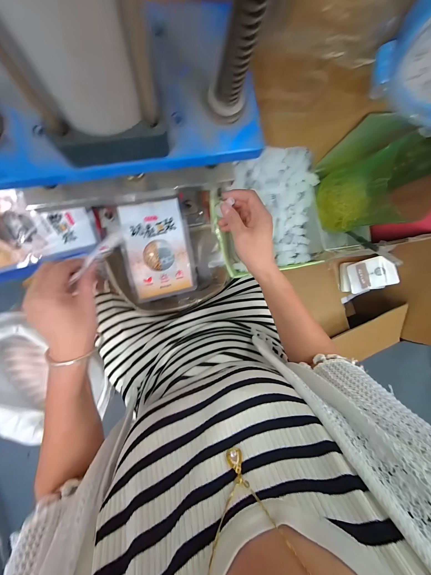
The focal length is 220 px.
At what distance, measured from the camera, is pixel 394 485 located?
0.514 feet

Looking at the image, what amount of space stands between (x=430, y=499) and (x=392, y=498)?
2.2 centimetres

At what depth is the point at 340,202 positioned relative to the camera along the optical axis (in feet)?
1.24

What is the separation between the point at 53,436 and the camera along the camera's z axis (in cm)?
27.2

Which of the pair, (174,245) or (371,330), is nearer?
(174,245)

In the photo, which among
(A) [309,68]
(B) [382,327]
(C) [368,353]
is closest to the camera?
(A) [309,68]

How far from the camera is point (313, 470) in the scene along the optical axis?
0.18m

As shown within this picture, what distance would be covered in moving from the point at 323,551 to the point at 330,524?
0.01 metres

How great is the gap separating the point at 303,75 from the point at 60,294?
346 mm

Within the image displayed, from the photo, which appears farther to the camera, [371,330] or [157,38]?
[371,330]

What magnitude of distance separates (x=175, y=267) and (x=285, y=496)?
0.31 metres

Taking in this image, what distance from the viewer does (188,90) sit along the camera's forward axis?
17.6 cm

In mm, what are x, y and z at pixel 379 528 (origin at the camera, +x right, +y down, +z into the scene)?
(108, 159, 143)

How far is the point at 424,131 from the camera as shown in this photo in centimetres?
20.1

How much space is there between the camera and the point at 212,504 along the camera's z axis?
0.18m

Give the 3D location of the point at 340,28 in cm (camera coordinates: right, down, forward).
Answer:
(10.2, -21.2, 17.6)

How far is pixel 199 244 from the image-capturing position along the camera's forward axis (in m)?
0.56

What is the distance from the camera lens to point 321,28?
0.580 ft

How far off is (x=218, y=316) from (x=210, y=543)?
15.65 inches

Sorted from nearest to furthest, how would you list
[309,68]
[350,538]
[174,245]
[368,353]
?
[350,538] < [309,68] < [174,245] < [368,353]

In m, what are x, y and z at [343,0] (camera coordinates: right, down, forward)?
(0.095, -0.212, 0.159)

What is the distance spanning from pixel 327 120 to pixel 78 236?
39.7 centimetres

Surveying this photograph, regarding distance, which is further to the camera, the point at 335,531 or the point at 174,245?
the point at 174,245
